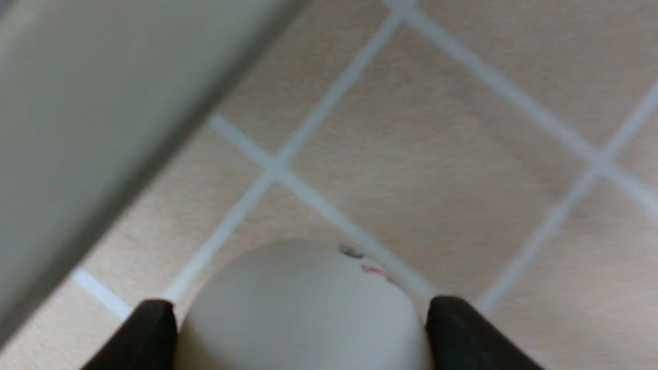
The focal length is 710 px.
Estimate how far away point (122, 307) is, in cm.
13.9
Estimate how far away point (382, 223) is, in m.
0.140
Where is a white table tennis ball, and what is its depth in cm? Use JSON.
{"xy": [304, 359], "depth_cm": 9.8}
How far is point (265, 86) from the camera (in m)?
0.139
